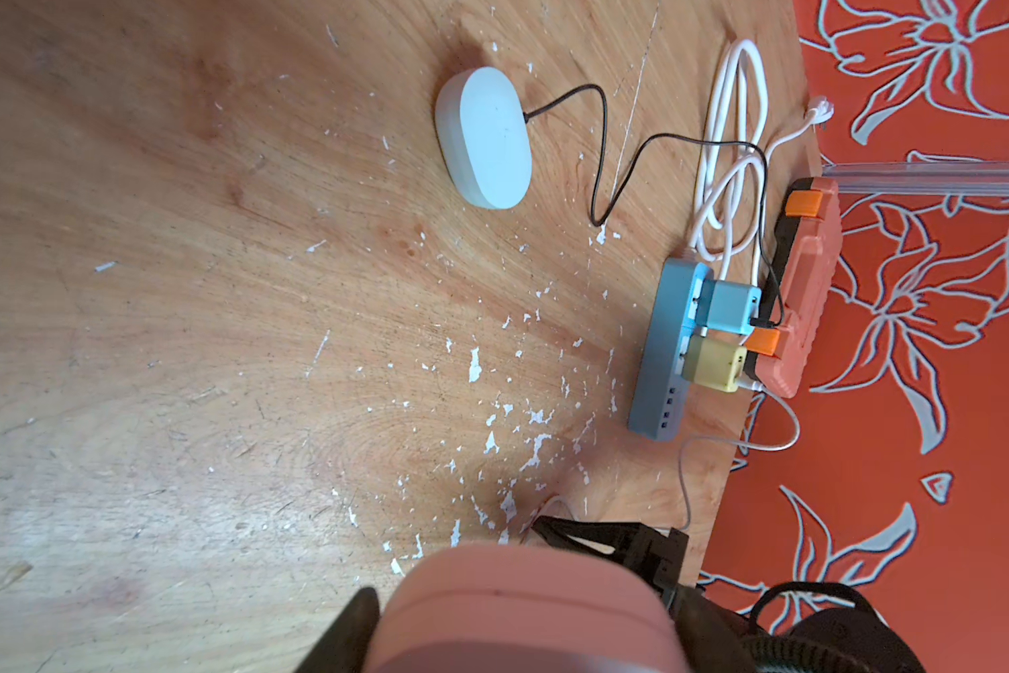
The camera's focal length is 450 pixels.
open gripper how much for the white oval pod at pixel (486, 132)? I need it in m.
I'd estimate 0.044 metres.
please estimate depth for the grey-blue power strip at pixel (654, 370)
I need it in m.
Somewhere near 0.417 metres.
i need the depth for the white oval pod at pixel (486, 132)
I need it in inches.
8.2 inches.
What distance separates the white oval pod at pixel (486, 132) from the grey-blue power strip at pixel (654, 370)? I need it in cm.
approx 27.2 centimetres
